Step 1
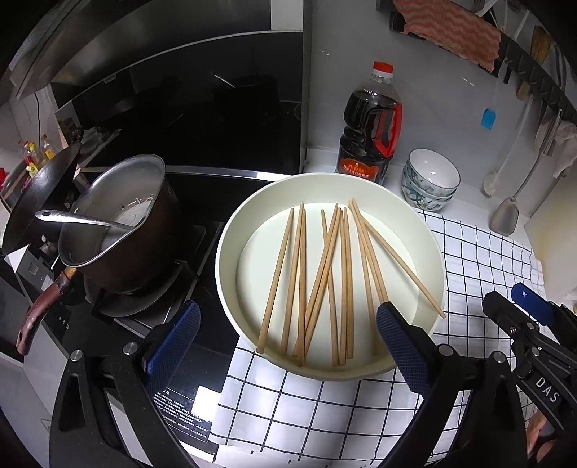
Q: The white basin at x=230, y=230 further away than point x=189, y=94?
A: No.
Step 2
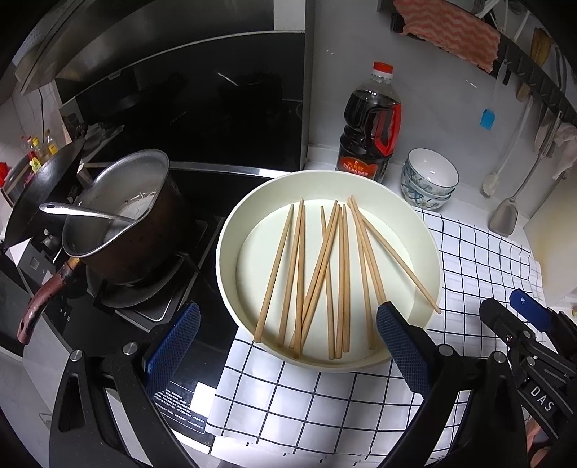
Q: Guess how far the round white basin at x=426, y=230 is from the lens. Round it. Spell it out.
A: Twenty-seven centimetres.
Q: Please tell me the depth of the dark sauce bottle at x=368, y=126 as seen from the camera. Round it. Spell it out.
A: Thirty-one centimetres.
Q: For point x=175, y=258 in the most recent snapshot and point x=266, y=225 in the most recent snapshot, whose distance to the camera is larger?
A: Point x=266, y=225 in the most recent snapshot.
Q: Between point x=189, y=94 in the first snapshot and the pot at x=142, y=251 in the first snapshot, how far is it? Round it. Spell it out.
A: Thirty-one centimetres.
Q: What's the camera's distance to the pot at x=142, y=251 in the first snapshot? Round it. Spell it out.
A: Twenty centimetres.
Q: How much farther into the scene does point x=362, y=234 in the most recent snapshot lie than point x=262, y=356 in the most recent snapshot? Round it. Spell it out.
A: Seven centimetres.
